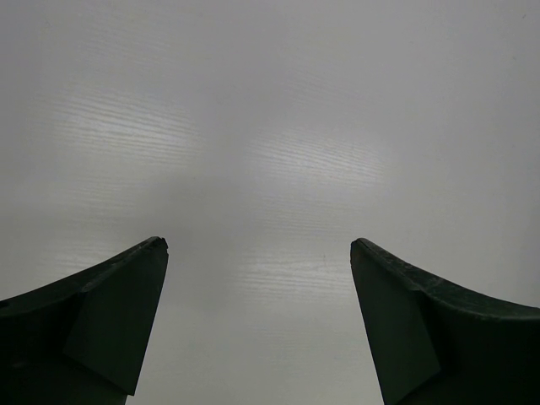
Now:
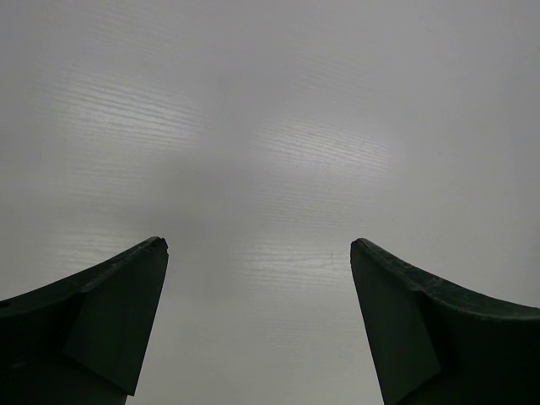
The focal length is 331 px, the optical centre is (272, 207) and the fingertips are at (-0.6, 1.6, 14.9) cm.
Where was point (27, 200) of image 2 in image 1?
[26, 207]
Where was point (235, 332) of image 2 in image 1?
[232, 336]
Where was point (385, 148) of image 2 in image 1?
[373, 154]
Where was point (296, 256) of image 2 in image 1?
[290, 259]
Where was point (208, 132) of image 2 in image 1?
[204, 140]
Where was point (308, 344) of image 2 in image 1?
[304, 347]
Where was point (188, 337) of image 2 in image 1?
[186, 344]
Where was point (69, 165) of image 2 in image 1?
[68, 173]
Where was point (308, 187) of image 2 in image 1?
[300, 191]
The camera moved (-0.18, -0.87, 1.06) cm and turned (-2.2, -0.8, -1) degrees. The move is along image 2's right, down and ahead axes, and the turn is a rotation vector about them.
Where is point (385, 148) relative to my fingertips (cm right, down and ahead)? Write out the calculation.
Same point in image 1: (373, 154)
Lens distortion: small
Without the rotation = (373, 154) rotated by (2.2, 0.8, 1) degrees = (380, 142)
Parallax in y = 142 - 148 = -6 px, too small to triangulate
Depth ~ 33.7 cm
Right of the camera = (x - centre x) * depth / focal length = (385 - 272) * 33.7 / 331 = 11.5 cm
Down from the camera = (y - centre y) * depth / focal length = (148 - 207) * 33.7 / 331 = -6.0 cm
From the fingertips = (right, down, depth) - fingertips = (11.5, -6.0, 33.7) - (-0.6, 1.6, 14.9) = (12.1, -7.6, 18.8) cm
Would the fingertips close on that exact spot? no
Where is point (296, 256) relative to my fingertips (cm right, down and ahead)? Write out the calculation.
Same point in image 1: (290, 259)
Lens distortion: small
Without the rotation = (290, 259) rotated by (2.2, 0.8, 1) degrees = (294, 246)
Parallax in y = 246 - 256 = -10 px
Pixels from centre = 246 - 207 = 39 px
Depth = (focal length * move down - pixels from centre * move ahead) / parallax = (331 * (-0.87) - 39 * 1.06) / (-10) = (-287.97 - 41.34) / (-10) = -329.31 / (-10) = 32.9 cm
Right of the camera = (x - centre x) * depth / focal length = (296 - 272) * 32.9 / 331 = 2.4 cm
Down from the camera = (y - centre y) * depth / focal length = (256 - 207) * 32.9 / 331 = 4.9 cm
From the fingertips = (right, down, depth) - fingertips = (2.4, 4.9, 32.9) - (-0.6, 1.6, 14.9) = (3.0, 3.3, 18.0) cm
Would the fingertips close on that exact spot? no
